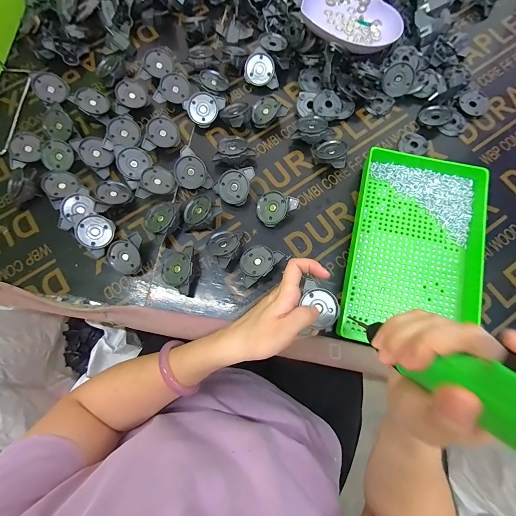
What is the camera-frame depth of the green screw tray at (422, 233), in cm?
37.2
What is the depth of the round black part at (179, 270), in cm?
36.9
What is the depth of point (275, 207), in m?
0.38
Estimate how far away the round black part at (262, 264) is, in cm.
37.0
